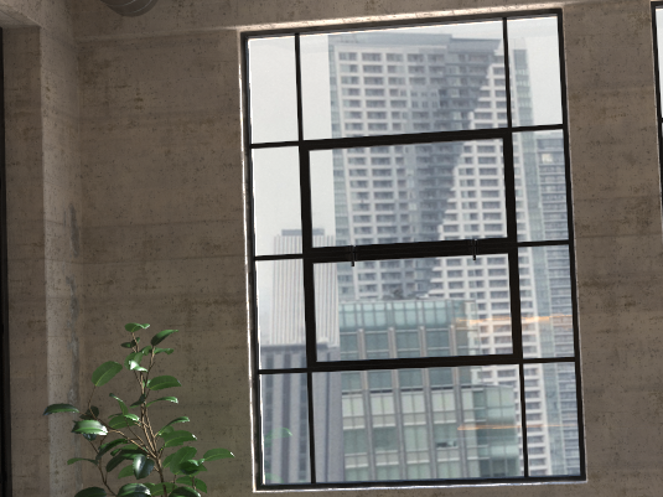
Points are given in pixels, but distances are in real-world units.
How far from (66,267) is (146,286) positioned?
434 mm

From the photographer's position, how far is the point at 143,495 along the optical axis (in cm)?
547

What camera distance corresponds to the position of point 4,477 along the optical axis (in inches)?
225

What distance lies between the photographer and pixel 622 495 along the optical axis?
5565mm

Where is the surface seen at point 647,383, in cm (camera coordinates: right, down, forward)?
(164, 70, 558)

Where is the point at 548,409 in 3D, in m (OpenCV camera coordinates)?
(1.15, 0.86, 5.75)

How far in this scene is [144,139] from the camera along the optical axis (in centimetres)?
623

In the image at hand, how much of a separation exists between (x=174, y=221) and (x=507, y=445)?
2.19m

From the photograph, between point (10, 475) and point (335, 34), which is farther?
point (335, 34)

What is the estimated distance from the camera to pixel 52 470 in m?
5.74

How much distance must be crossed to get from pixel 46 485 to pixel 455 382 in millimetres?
2168

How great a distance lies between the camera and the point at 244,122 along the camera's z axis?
617 cm

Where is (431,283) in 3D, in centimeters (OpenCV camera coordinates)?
(54, 19, 592)

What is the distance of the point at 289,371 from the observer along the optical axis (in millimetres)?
6029

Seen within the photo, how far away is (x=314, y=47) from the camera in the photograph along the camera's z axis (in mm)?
6150

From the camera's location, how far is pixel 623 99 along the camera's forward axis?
5.72 m

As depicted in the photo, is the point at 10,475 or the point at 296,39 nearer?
the point at 10,475

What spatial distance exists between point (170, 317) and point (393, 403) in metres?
1.31

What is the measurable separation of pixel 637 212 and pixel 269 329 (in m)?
2.08

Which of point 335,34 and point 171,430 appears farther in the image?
point 335,34

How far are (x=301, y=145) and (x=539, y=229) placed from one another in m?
1.39
